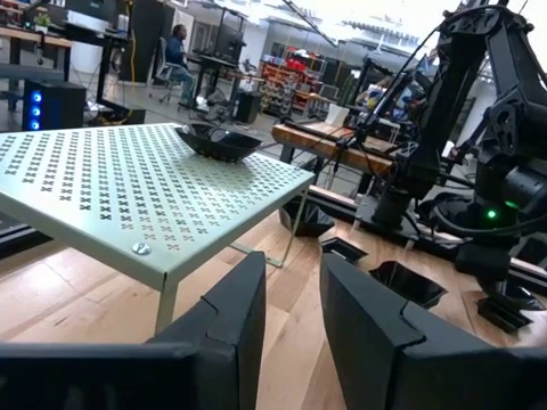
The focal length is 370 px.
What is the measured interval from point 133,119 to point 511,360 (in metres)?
3.730

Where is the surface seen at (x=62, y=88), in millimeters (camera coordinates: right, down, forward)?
(-1589, -878, 2725)

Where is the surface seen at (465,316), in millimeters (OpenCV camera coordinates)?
(268, 155, 517)

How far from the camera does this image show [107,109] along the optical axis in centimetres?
334.8

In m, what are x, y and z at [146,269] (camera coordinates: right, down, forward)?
(-0.062, 0.031, 0.178)

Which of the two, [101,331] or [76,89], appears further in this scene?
[76,89]

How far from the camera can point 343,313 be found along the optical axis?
85 mm

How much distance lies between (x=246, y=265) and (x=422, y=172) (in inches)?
25.76

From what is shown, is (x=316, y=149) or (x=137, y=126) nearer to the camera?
(x=137, y=126)

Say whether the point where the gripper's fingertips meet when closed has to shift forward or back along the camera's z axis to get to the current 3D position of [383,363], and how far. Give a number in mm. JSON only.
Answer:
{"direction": "back", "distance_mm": 44}

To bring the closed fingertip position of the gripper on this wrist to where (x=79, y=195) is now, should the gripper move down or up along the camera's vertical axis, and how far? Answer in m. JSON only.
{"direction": "up", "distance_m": 0.026}

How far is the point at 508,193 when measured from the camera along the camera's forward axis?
46.0cm

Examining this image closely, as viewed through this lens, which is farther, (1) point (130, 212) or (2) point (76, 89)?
(2) point (76, 89)

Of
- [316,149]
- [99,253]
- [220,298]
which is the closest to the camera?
[220,298]

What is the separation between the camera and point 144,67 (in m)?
3.682

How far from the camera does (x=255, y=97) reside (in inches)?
170.08

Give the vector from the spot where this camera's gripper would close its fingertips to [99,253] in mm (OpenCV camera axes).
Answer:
(-97, 5, 77)

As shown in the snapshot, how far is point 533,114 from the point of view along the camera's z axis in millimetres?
455

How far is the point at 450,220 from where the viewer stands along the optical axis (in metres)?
0.544

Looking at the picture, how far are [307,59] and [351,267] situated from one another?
15.708 ft

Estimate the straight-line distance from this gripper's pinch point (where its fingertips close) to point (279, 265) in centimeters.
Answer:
39.9

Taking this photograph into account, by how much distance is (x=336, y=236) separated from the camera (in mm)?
666

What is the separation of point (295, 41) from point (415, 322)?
5044mm

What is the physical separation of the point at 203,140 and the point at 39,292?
210 mm

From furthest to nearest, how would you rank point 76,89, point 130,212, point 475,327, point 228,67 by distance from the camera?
1. point 228,67
2. point 76,89
3. point 475,327
4. point 130,212

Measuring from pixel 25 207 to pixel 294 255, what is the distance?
1.294 feet

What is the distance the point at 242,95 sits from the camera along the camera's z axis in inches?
168.69
